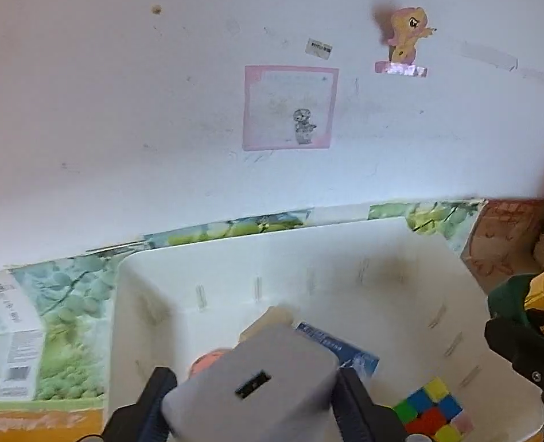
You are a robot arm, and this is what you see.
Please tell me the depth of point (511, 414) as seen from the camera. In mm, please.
208
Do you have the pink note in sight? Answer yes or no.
Yes
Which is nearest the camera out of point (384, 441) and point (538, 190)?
point (384, 441)
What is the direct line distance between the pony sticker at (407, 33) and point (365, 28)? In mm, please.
33
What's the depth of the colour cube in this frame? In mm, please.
214
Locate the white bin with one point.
(159, 303)
